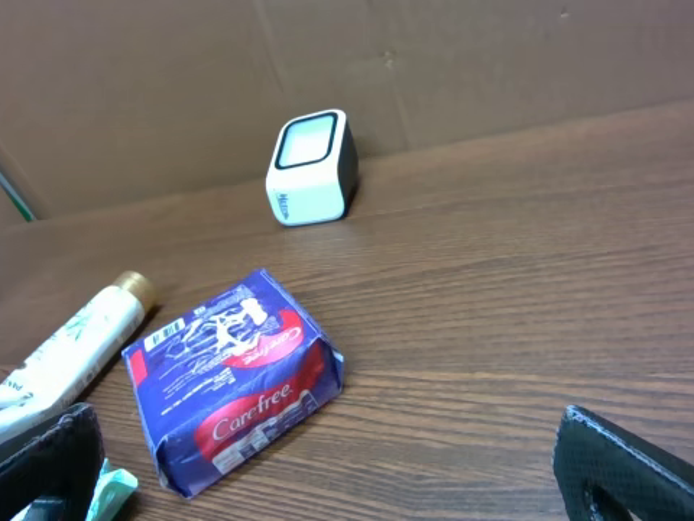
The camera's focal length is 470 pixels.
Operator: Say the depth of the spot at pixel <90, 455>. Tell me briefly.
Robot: Looks like 8.9 centimetres.
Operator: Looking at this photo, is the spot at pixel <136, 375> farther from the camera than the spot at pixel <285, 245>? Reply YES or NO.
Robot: NO
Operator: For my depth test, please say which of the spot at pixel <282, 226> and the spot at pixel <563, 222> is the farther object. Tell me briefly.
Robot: Probably the spot at pixel <282, 226>.
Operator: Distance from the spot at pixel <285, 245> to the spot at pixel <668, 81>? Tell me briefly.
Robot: Roughly 44.9 centimetres in a straight line.
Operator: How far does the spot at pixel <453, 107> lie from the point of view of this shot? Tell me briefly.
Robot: 59.1 centimetres.
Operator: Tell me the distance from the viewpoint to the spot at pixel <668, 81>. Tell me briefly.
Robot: Roughly 51.3 centimetres.
